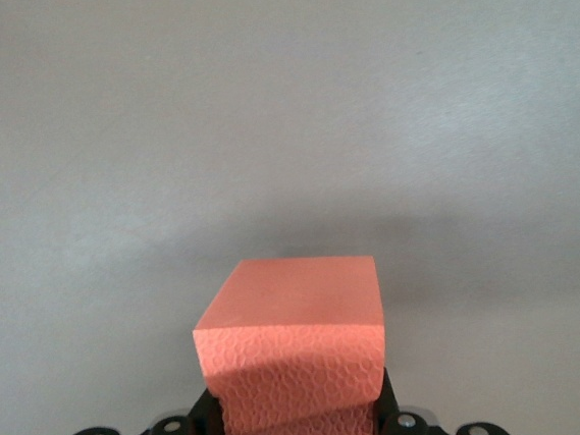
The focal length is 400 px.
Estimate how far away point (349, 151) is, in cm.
25.0
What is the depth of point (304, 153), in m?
0.254
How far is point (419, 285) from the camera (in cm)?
25.8
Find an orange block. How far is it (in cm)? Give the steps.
Location: (288, 335)
Endpoints: (201, 367), (384, 365)
Span in pixels = sqrt((384 - 201)^2 + (367 - 365)^2) = 183 px
Physical span: about 5.6 cm
Distance from the camera = focal length * physical span / span in pixels = 400 * 5.6 / 183 = 12.2 cm
